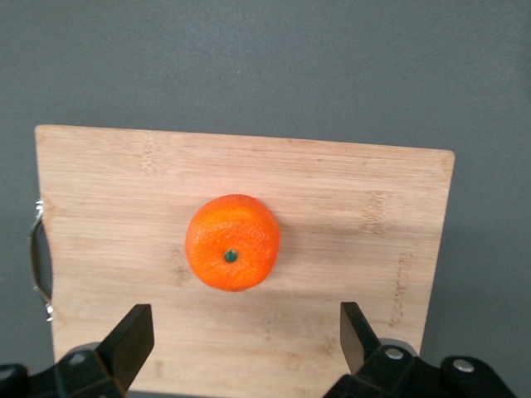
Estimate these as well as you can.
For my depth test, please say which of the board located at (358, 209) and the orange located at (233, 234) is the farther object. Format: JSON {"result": "board"}
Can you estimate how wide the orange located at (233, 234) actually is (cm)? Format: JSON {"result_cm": 6.3}
